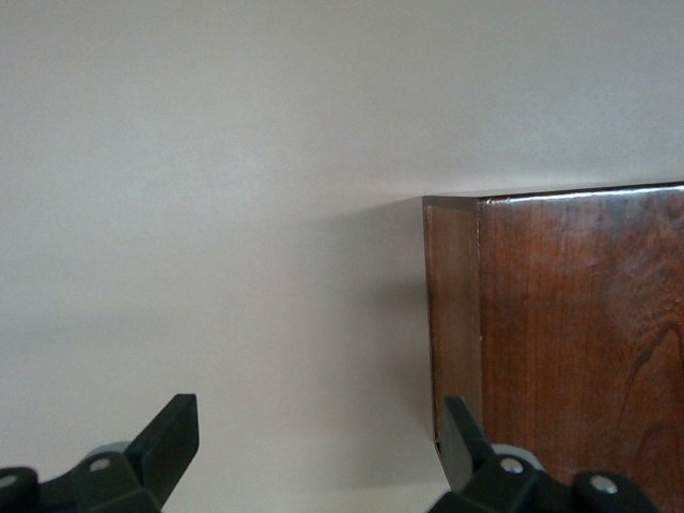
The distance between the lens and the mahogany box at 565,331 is 0.34 meters.
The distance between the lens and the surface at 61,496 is 0.10 meters.
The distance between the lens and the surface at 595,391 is 0.35 meters.
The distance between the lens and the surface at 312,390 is 0.57 meters.
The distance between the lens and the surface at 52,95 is 0.51 meters.
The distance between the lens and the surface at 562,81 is 0.52 meters.
